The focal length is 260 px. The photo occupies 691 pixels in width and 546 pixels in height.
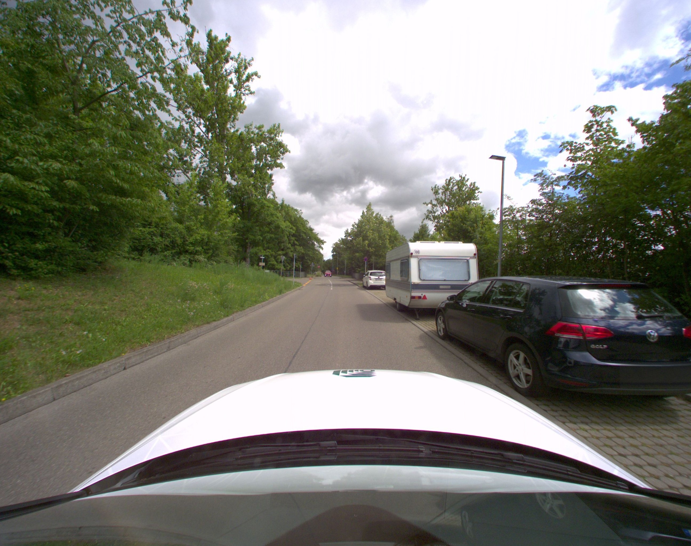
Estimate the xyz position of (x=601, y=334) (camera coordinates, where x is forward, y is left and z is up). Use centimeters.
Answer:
(261, -253, -63)

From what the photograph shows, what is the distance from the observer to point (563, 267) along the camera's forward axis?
8629 mm

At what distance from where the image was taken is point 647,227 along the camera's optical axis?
6319 mm

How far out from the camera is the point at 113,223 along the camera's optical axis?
7376 mm

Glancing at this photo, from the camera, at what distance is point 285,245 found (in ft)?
140

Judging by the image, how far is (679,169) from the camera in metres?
5.29

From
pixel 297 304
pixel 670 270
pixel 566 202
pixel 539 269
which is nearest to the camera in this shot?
pixel 670 270

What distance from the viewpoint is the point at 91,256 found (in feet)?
22.3

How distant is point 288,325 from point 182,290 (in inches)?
157

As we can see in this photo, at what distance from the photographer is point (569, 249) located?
7.91 meters

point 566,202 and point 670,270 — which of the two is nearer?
point 670,270

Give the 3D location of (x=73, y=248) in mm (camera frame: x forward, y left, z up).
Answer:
(6263, 6705, 551)

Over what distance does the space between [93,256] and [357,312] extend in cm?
788

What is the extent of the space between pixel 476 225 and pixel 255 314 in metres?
11.6

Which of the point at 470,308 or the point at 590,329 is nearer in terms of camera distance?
the point at 590,329

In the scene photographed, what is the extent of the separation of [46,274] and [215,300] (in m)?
3.98

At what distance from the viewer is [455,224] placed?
581 inches

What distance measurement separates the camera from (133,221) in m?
8.36

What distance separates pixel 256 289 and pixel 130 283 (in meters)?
7.09

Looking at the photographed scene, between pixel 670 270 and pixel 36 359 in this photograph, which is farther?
pixel 670 270

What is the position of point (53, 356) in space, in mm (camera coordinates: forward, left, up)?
(3725, 4280, -1202)

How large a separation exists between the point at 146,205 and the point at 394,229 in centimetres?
4711

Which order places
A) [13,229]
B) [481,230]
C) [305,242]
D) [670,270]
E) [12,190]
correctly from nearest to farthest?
[12,190]
[13,229]
[670,270]
[481,230]
[305,242]
